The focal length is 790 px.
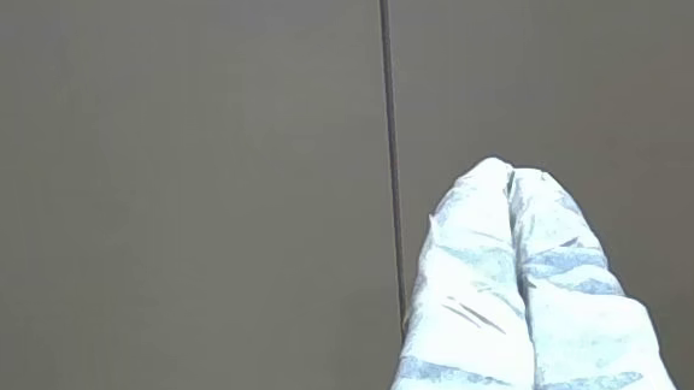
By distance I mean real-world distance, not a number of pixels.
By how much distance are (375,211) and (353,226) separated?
0.030 m

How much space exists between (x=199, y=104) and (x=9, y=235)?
0.254 meters

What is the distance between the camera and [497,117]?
686 mm

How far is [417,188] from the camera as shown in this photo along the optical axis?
0.737 metres

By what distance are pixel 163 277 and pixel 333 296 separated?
17.4cm

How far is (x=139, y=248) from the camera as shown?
2.627 ft

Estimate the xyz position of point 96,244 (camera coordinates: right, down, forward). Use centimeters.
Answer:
(-24.1, 5.0, 79.8)

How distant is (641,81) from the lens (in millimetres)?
657

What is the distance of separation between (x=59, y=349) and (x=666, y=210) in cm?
66.9

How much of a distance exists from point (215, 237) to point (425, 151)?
229 mm

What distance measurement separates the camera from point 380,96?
67.8 cm

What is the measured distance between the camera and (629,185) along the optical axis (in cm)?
72.2

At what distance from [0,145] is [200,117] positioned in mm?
180

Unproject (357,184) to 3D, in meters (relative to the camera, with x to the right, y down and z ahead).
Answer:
(0.012, -0.009, 0.740)

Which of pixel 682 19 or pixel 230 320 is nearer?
pixel 682 19

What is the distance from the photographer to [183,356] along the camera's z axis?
0.906 m

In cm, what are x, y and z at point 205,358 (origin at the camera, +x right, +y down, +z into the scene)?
(-15.7, 18.6, 90.5)

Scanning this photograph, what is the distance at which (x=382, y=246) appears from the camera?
2.587 feet

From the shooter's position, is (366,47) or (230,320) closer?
(366,47)

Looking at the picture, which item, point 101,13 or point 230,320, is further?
point 230,320

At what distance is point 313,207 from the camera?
0.759 meters
